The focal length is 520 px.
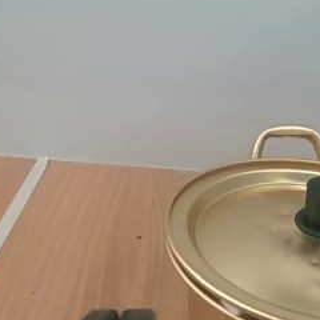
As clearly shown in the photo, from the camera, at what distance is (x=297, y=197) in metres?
0.316

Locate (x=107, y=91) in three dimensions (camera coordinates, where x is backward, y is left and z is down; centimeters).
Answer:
(-47.8, 4.7, -6.1)

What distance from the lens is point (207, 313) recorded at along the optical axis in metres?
0.258

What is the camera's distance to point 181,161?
0.503 m

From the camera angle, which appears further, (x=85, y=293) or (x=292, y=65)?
(x=292, y=65)

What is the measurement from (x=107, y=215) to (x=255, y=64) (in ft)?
0.593

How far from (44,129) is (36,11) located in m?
0.109

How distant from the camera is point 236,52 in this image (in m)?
0.450

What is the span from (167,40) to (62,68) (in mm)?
97

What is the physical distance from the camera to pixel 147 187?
18.77 inches

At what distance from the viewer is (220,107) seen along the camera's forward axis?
18.68 inches

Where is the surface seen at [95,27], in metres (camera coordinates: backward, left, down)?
(-0.453, 0.054, -0.111)

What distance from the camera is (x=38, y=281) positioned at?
1.150ft

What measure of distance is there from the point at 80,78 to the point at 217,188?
20.6cm

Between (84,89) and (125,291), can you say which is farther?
(84,89)

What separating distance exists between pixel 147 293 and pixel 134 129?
0.191m

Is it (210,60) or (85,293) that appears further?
(210,60)

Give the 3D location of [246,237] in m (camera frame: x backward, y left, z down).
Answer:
(-0.275, -0.046, 0.042)

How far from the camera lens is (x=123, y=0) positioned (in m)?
0.440

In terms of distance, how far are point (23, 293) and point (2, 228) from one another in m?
0.084

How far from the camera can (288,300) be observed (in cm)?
23.2
